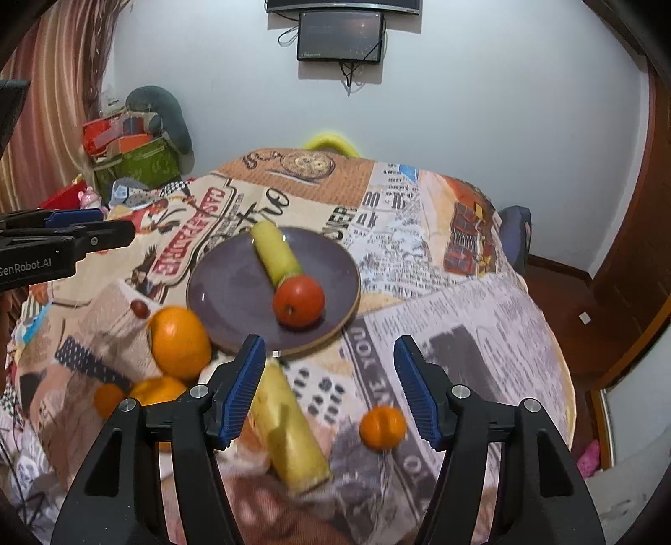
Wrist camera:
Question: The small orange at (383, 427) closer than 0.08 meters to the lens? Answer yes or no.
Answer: no

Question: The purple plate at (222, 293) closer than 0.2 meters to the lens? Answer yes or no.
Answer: no

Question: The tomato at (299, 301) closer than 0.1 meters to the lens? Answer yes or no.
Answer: no

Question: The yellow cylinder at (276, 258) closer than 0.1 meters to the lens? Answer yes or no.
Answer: no

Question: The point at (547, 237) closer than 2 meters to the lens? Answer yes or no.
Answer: yes

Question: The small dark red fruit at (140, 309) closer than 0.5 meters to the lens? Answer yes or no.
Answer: yes

